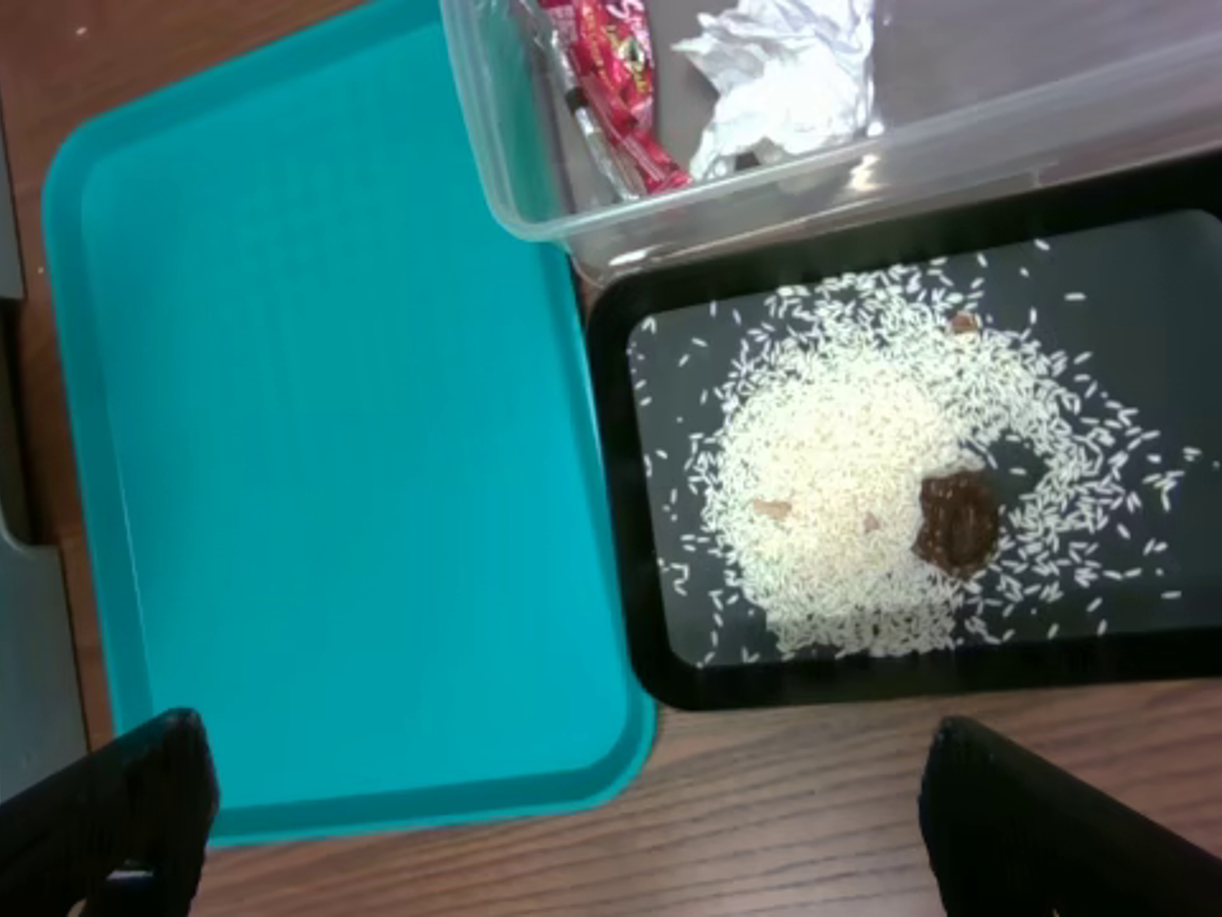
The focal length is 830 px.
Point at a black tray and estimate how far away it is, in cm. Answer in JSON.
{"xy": [1213, 276], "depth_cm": 32.4}
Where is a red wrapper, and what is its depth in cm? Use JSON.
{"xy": [630, 85], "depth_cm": 37.8}
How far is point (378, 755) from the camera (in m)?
0.42
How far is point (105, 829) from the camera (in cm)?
7.4
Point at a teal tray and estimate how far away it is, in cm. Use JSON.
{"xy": [329, 403], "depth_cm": 43.8}
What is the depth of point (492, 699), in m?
0.41
